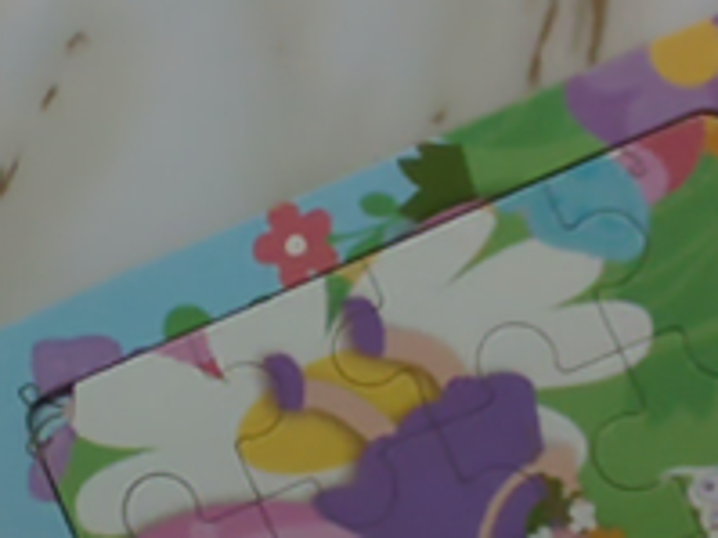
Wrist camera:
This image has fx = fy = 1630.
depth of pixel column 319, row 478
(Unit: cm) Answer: 26.3 cm
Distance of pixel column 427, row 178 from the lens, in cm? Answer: 26.7 cm
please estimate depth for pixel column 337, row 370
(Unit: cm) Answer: 26.4 cm
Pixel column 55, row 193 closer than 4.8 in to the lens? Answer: no
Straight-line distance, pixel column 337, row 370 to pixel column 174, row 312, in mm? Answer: 28 mm
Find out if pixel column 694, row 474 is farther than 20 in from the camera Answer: no
